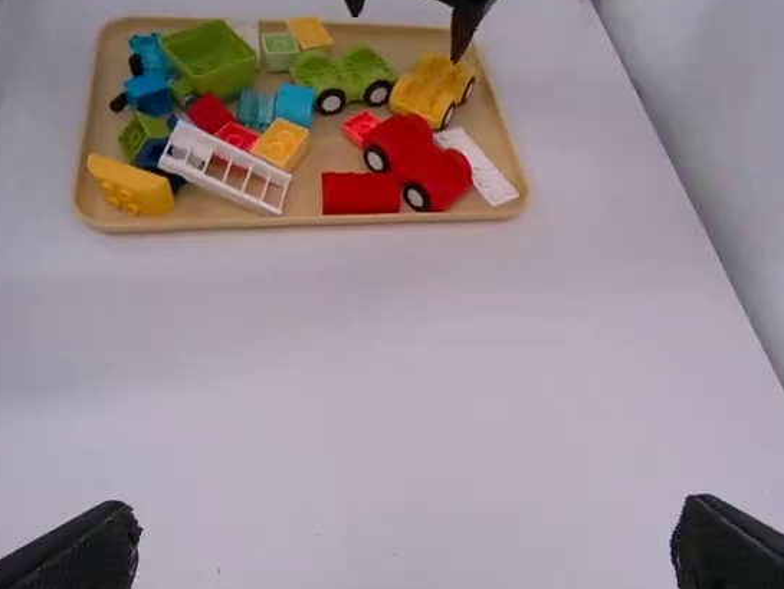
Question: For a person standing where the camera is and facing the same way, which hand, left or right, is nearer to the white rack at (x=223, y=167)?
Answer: Left.

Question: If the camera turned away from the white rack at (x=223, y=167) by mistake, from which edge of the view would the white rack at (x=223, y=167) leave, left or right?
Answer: Left.

